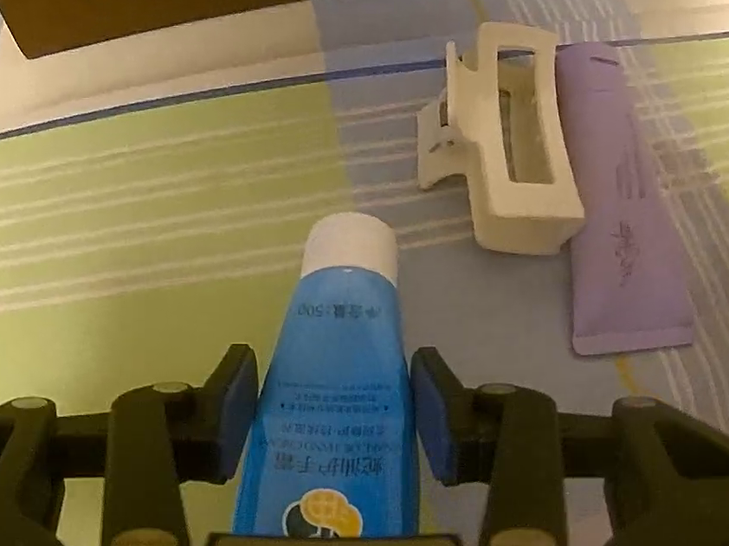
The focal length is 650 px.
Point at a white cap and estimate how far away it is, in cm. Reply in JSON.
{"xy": [345, 237], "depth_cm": 16.1}
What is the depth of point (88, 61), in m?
0.251
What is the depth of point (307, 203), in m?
0.219
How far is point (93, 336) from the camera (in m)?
0.194
